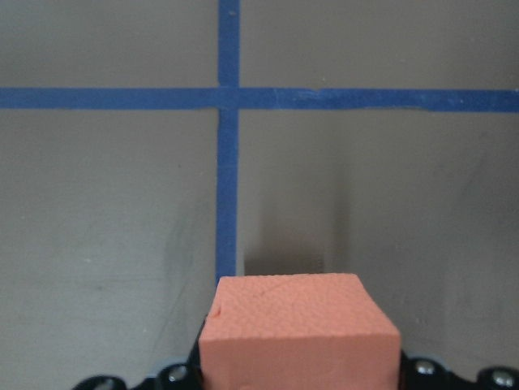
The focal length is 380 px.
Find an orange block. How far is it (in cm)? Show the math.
Position in the image: (280, 332)
Edge pixels: (202, 331), (398, 331)
Size in the image = 398 - 202 = 196 px
Actual size ≈ 5.8 cm
Distance = focal length · actual size / size in the image = 380 · 5.8 / 196 = 11.2 cm
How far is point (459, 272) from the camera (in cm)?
17.6
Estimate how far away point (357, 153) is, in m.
0.17
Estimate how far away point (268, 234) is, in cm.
18.0
